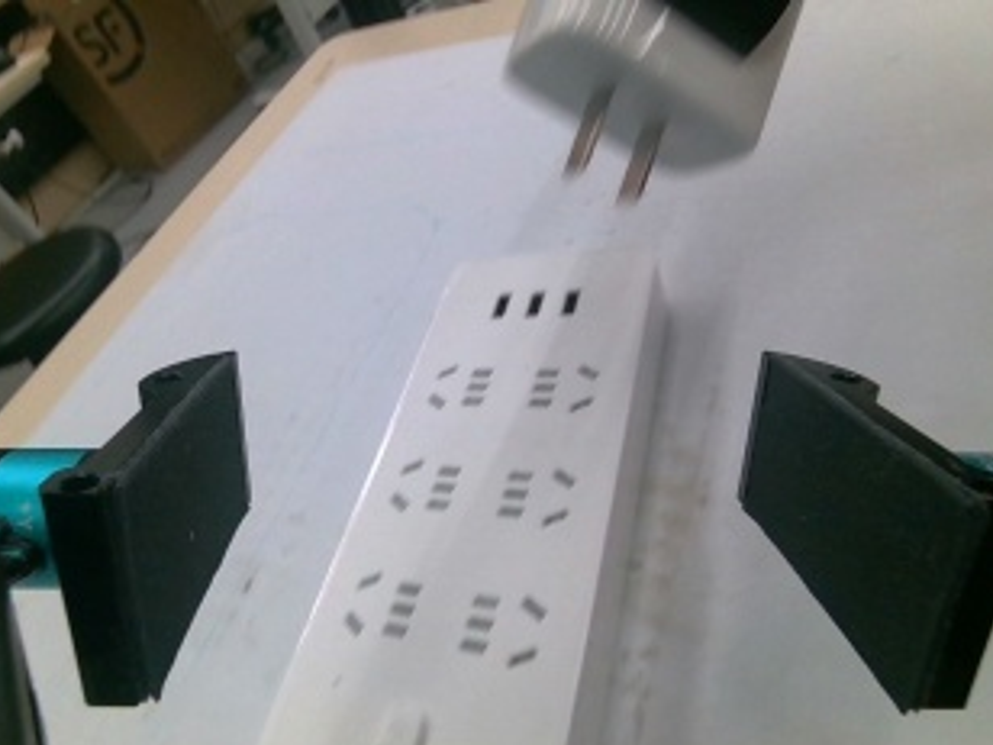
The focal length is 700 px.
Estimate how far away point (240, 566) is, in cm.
28.0
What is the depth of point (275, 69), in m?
2.764
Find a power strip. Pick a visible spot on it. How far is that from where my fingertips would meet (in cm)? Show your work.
Where the fingertips would meet: at (492, 433), depth ~ 11.4 cm
Power strip: at (449, 675), depth ~ 18.9 cm
Ahead = object depth - fingertip depth = 18.9 - 11.4 = 7.5 cm
Right of the fingertips ~ -0.5 cm
Down from the fingertips ~ 7.1 cm
Straight-line distance = sqrt(ahead**2 + right**2 + down**2) = sqrt(7.5**2 + (-0.5)**2 + 7.1**2) = 10.3 cm
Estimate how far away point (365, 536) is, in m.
0.229
